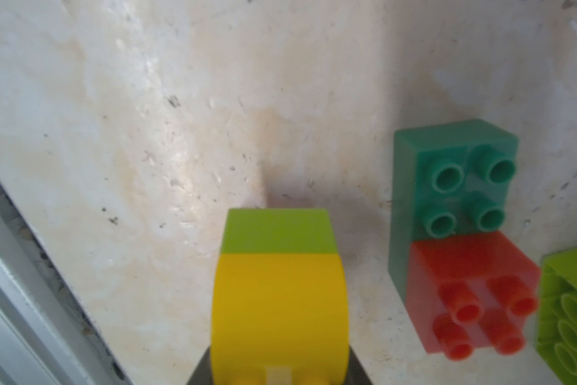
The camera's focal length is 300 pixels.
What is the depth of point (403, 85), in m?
0.102
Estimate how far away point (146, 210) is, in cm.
12.2
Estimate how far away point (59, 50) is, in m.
0.097
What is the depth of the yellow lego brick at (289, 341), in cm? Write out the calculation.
Physical span ≈ 3.3 cm
Edges: (211, 341), (348, 341)
Span in the image = 348 - 211 = 137 px
Distance from the camera = focal length · physical span / span in the image = 300 · 3.3 / 137 = 7.2 cm
